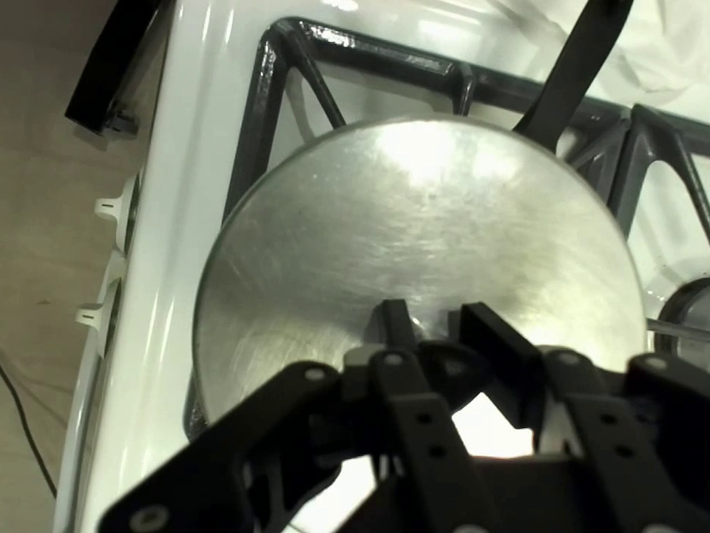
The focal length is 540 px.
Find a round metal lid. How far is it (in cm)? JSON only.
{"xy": [427, 212], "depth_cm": 17.1}
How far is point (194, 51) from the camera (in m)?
0.304
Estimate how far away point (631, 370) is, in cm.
11.8
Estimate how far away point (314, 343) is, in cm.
17.2
